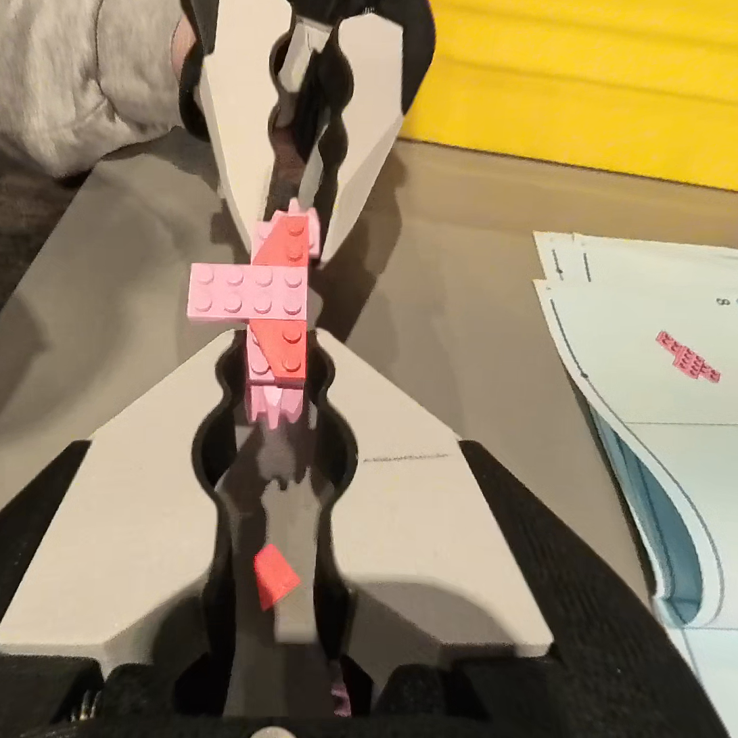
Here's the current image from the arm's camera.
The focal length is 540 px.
the point at column 450, row 520 or the point at column 416, row 158 nearer camera: The point at column 450, row 520
measured depth of the point at column 261, row 578: 172 mm
Euclidean distance the point at column 208, row 222 to the point at column 261, row 578: 189 mm
the point at column 118, row 147 depth from viewpoint: 303 mm
the point at column 118, row 147 to the point at column 82, row 557 straight line: 302 mm
